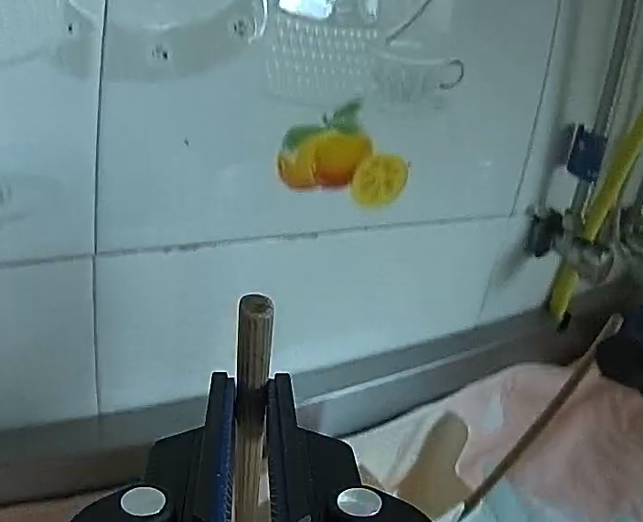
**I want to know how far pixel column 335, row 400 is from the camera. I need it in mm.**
391 mm

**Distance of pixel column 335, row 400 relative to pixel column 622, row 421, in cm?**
37.4 cm

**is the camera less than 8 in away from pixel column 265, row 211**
No

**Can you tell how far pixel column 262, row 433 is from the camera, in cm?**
12.0 cm

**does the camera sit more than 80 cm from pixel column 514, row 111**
No

